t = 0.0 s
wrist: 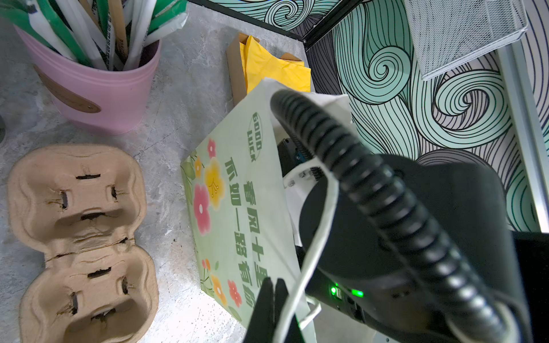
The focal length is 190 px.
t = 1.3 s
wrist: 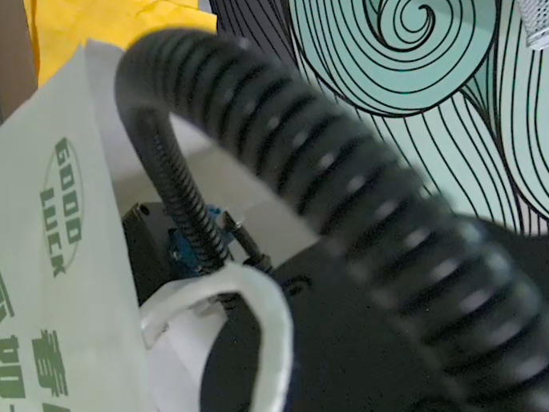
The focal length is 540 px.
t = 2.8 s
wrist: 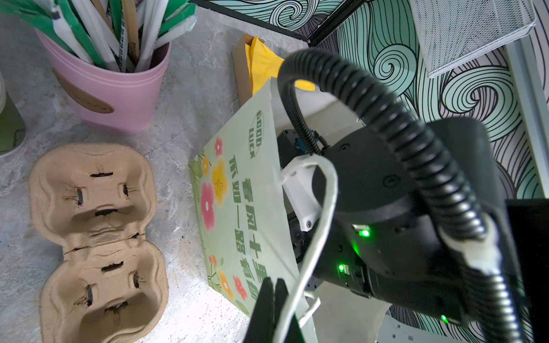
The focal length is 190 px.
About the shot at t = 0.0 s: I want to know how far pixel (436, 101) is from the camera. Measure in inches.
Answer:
19.6
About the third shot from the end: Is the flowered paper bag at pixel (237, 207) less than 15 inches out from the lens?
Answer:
Yes.
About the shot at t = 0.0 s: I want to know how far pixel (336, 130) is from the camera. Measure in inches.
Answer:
2.1
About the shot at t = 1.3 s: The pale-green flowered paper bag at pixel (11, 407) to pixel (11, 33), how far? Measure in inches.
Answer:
13.5
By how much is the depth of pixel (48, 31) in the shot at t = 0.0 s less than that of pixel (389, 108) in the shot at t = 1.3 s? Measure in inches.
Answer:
23.1
